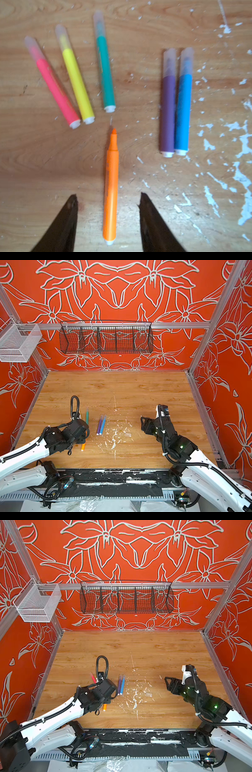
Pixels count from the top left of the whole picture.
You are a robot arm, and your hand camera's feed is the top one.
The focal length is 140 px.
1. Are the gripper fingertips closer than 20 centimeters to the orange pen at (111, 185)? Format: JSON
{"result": true}
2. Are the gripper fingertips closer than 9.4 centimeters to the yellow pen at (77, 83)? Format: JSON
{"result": false}
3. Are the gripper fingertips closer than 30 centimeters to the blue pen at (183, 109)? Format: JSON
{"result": true}
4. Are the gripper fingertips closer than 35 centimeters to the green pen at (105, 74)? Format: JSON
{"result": true}
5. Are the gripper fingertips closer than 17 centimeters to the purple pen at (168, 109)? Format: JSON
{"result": true}
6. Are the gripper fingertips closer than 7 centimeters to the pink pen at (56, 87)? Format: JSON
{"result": false}
